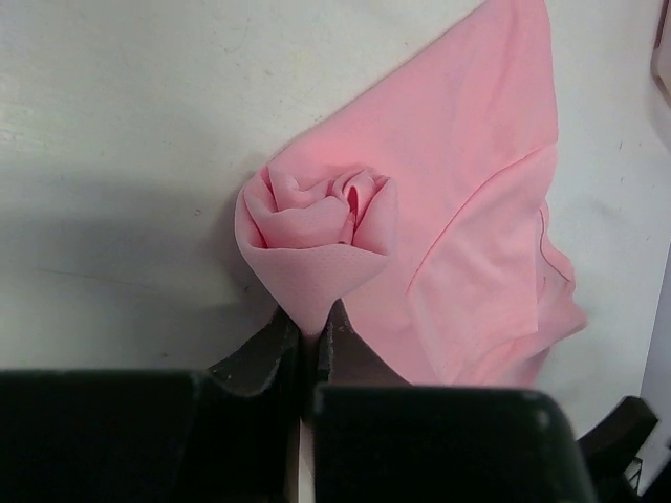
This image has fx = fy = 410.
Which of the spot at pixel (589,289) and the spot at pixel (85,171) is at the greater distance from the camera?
The spot at pixel (589,289) is further.

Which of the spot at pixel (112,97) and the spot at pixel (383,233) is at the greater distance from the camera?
The spot at pixel (383,233) is further.

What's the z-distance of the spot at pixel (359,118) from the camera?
Around 17.2 centimetres.

